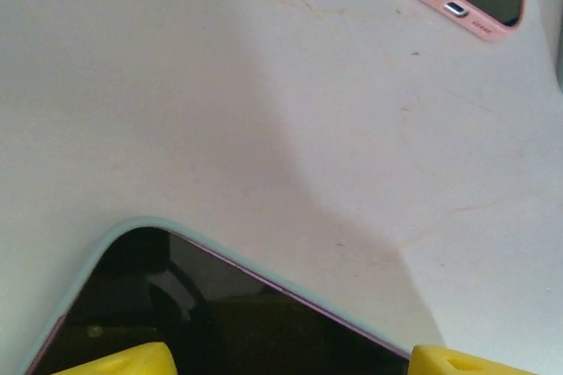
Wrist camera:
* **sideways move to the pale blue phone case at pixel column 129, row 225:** Left 4cm.
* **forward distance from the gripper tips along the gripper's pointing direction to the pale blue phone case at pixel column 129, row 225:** 2cm.
